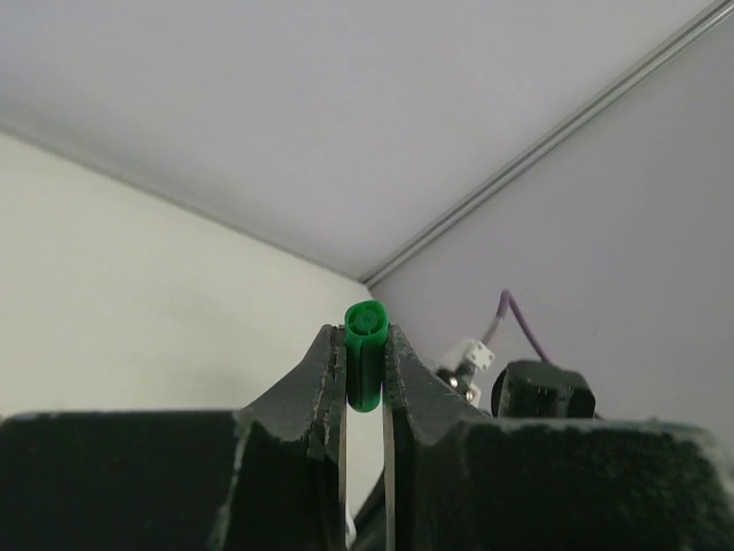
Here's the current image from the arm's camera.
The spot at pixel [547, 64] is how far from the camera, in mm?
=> 757
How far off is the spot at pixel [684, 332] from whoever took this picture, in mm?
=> 730
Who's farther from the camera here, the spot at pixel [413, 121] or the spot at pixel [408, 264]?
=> spot at pixel [408, 264]
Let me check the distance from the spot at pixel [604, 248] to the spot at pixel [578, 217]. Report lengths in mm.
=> 79
